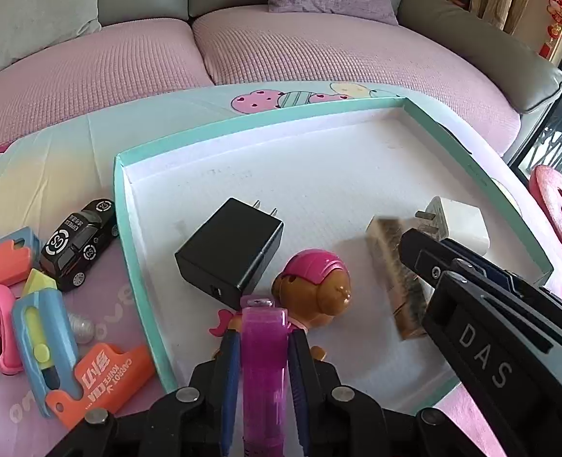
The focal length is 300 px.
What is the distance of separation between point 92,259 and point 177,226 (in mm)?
63

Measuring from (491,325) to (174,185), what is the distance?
0.210 m

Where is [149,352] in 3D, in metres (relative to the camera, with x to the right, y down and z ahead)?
(-0.064, 0.059, 0.125)

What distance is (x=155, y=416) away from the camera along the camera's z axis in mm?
60

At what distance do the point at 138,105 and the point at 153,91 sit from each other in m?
0.078

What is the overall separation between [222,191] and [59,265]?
12.4 centimetres

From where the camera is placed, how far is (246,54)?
0.417 meters

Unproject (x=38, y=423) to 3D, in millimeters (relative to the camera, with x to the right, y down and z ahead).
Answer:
(-145, 112, 103)

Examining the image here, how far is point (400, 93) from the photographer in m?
0.361

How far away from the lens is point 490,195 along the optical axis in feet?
0.751

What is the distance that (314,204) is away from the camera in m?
0.214

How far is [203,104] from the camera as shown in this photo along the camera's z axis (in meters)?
0.286

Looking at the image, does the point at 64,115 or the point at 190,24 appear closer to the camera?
the point at 64,115

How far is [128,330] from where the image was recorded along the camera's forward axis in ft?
0.490

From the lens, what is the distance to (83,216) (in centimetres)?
16.5

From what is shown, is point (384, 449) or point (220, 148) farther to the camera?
point (220, 148)

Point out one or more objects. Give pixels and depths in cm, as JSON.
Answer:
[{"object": "sofa", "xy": [311, 51], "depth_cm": 42.6}, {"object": "purple lighter", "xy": [263, 380], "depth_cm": 11.2}, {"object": "toy car", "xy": [81, 240], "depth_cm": 15.7}, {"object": "teal-rimmed white tray", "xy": [120, 201], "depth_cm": 16.7}, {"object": "black charger", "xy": [231, 249], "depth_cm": 15.3}, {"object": "pink cap", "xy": [316, 262], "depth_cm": 14.2}]

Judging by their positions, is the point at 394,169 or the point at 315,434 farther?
the point at 394,169
